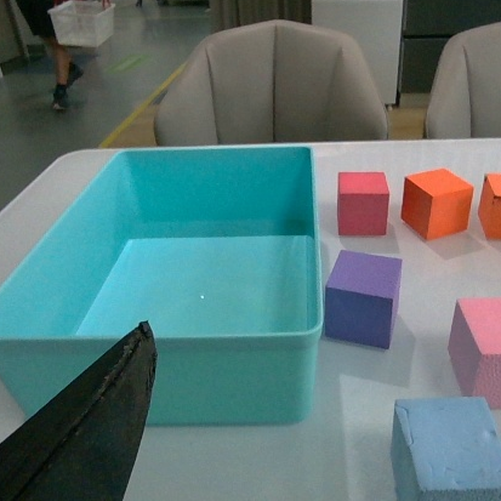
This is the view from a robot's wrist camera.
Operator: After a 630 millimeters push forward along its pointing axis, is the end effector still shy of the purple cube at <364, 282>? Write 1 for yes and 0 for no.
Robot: 0
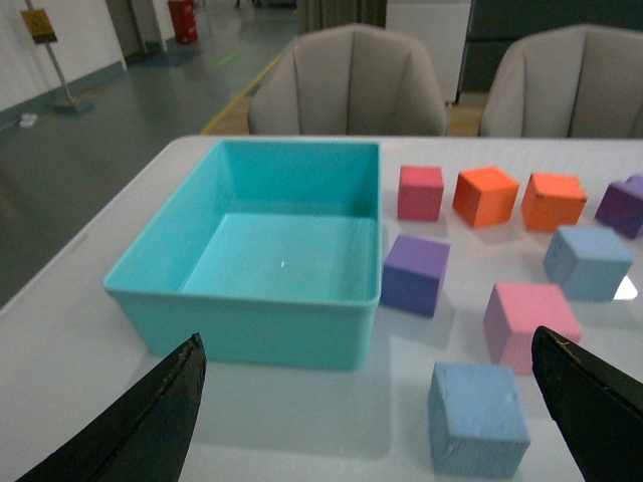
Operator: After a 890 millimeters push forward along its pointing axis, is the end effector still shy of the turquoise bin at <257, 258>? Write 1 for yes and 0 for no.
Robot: 0
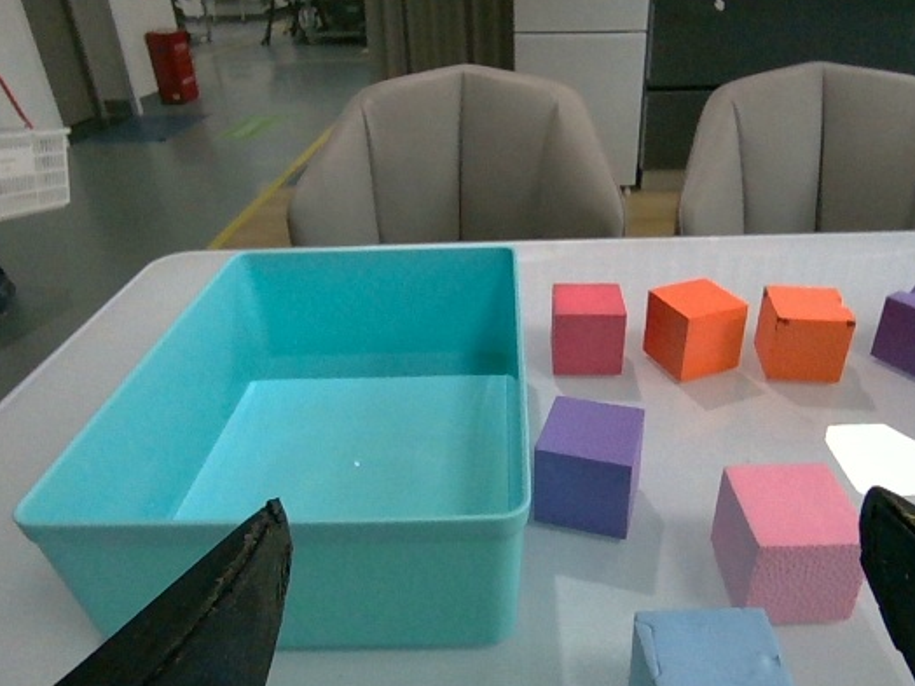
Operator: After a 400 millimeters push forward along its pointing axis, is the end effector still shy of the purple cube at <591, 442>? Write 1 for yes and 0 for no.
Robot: 0
